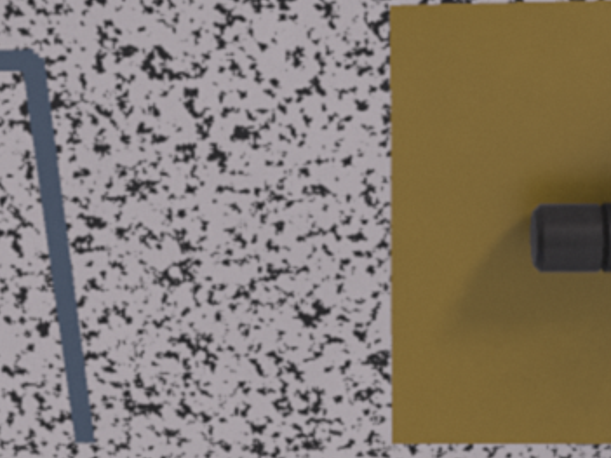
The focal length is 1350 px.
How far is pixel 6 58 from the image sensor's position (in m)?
0.21

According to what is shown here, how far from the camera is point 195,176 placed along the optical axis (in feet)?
0.70

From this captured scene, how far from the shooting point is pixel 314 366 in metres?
0.23

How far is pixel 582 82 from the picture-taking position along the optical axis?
205 mm

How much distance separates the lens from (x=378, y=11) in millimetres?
200

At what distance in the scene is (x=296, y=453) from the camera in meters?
0.24

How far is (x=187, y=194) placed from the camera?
0.710ft

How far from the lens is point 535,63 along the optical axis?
0.20 meters

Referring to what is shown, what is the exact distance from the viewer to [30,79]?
20.8 cm
